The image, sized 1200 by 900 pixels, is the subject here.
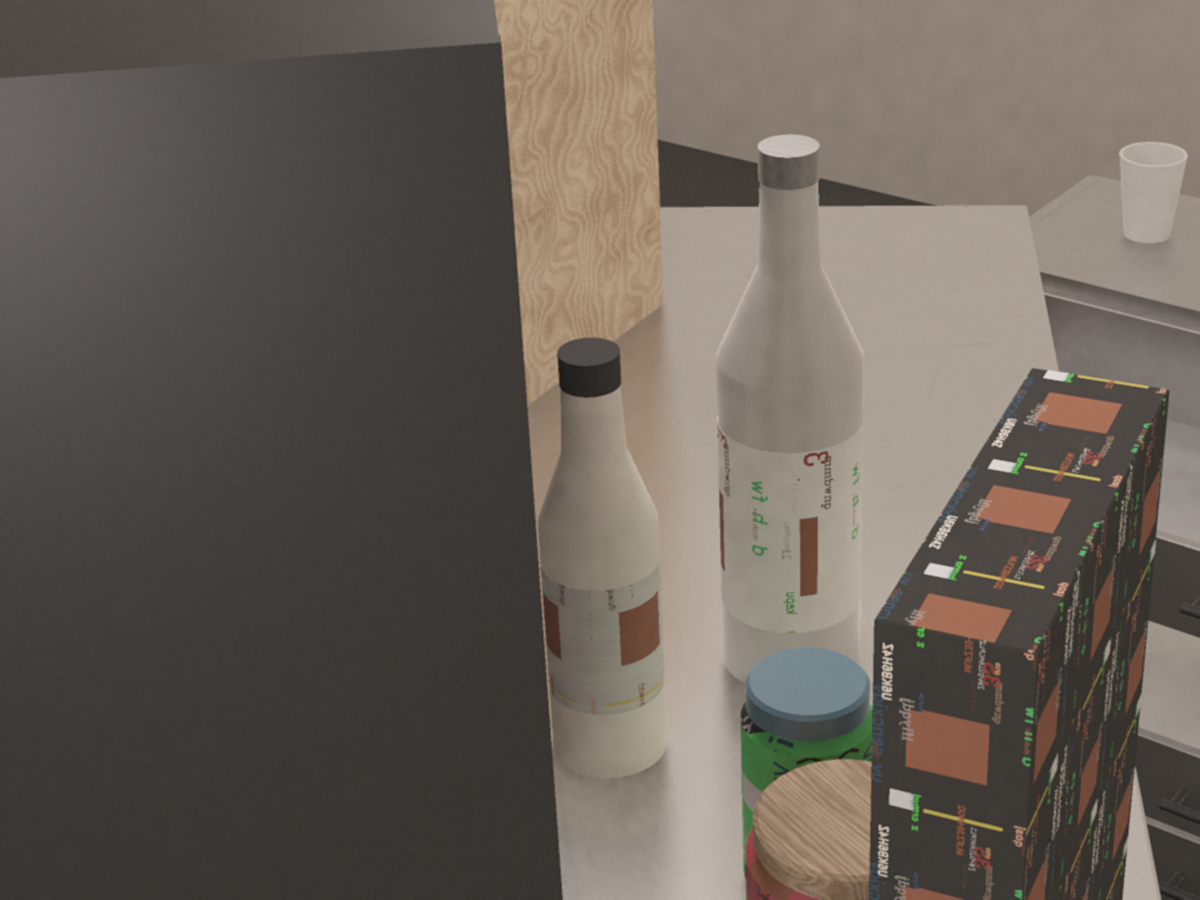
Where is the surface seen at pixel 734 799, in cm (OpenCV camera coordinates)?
(6.8, 17.7, 109.6)

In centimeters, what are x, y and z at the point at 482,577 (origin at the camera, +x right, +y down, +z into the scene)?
(-3.9, 4.3, 72.3)

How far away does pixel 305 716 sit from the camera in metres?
0.744

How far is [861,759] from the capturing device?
981mm

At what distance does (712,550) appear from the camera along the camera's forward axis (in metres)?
1.304

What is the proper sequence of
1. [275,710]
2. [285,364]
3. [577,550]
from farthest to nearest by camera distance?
1. [577,550]
2. [275,710]
3. [285,364]

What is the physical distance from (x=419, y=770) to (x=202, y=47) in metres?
0.265

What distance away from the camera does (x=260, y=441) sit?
0.691 m

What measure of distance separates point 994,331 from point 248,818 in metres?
0.902

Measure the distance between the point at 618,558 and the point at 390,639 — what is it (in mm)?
331

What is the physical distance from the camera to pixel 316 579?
0.718m

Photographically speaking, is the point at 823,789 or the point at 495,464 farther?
the point at 823,789

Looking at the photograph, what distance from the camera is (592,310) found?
1521 mm

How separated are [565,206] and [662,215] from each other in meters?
0.302

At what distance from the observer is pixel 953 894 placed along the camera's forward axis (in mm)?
761

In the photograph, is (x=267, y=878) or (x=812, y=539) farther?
(x=812, y=539)

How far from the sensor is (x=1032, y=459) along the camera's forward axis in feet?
2.646
